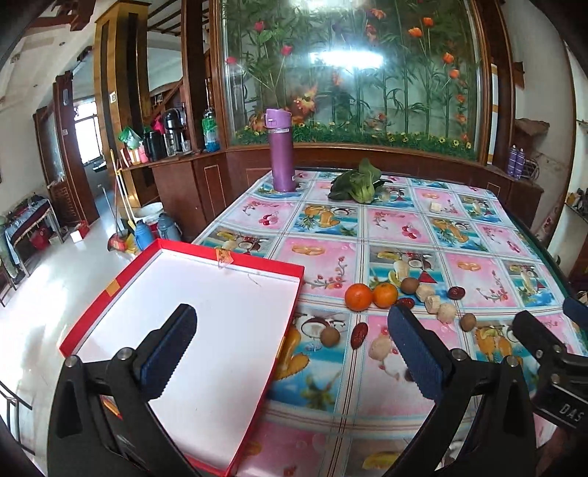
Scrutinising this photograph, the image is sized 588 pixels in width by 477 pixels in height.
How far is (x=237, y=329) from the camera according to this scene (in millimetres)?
240

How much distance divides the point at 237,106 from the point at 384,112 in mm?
961

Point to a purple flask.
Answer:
(281, 150)

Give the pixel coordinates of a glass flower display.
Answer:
(349,73)

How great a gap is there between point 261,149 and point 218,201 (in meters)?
0.51

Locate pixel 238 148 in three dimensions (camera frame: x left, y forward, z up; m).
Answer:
(0.352, 1.385, 0.621)

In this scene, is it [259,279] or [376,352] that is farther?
[259,279]

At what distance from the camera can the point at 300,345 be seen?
22.7 centimetres

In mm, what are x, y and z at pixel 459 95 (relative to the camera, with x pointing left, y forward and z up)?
(-1097, 931, 957)

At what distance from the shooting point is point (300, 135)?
1325 millimetres

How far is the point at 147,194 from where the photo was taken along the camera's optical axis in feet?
5.88

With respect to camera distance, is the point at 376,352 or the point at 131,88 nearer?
the point at 376,352

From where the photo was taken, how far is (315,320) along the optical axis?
0.837 ft

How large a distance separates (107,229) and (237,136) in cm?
221.7

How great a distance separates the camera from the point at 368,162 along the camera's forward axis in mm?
498

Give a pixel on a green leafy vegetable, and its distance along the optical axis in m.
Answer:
[358, 184], 0.482 m

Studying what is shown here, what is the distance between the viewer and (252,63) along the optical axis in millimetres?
1112

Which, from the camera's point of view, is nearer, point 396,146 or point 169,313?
point 169,313

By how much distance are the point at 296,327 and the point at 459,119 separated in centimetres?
163.2

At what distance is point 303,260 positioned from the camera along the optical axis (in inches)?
13.84
